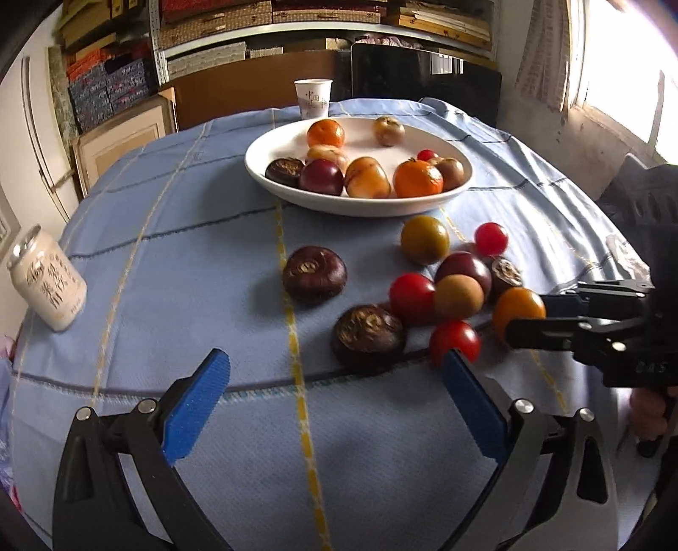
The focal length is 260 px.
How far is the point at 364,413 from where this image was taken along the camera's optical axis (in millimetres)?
124

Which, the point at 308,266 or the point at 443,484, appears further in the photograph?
the point at 308,266

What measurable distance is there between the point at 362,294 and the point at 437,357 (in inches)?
2.66

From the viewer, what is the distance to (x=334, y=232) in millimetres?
217

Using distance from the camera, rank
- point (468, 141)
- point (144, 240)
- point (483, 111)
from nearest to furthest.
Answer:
point (144, 240)
point (468, 141)
point (483, 111)

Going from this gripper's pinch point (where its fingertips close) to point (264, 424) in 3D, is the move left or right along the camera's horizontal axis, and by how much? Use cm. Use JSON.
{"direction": "left", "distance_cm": 3.7}

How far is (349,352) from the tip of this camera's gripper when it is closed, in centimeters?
0.8

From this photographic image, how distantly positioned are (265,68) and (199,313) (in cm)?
126.4

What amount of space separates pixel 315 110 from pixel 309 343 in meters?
0.451

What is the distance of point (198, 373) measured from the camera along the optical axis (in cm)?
8.6

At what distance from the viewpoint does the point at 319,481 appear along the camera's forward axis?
0.326 ft

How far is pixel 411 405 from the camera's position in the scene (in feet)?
0.413

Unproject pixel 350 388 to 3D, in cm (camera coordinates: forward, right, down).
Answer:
(13.4, 0.8, 5.9)

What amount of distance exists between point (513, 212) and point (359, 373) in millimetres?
264

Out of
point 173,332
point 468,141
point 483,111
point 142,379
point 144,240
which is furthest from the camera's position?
point 483,111

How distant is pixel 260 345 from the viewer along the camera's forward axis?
0.151 metres

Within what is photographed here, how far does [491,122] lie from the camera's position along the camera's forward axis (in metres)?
1.201

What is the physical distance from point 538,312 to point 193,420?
18.1cm

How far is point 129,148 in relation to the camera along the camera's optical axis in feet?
2.775

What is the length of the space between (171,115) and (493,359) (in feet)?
4.542

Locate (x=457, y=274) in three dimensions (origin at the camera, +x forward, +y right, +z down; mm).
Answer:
(137, 69, -3)

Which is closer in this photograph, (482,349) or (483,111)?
(482,349)

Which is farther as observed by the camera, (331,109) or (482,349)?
(331,109)

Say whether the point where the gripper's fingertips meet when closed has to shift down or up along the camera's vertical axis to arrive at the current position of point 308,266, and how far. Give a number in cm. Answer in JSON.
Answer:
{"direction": "up", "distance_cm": 4.3}

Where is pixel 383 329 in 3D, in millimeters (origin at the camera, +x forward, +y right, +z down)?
(135, 25, 26)

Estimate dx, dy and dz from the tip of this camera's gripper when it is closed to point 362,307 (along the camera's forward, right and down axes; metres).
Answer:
(0.015, 0.015, -0.019)

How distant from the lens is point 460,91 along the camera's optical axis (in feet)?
3.477
